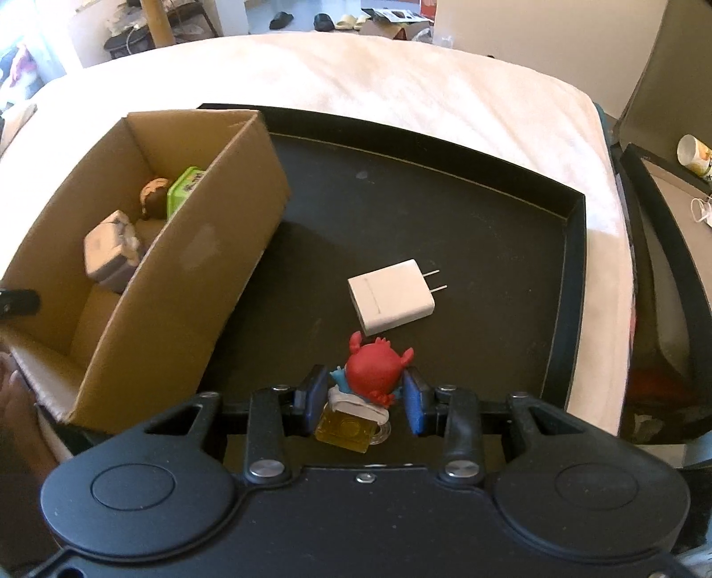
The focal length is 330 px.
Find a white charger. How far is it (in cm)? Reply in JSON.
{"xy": [394, 295], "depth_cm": 20.1}
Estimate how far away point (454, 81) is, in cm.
35.1
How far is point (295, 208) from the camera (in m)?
0.26
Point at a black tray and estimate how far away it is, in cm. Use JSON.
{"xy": [379, 195], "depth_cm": 26.0}
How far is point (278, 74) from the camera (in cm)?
37.4
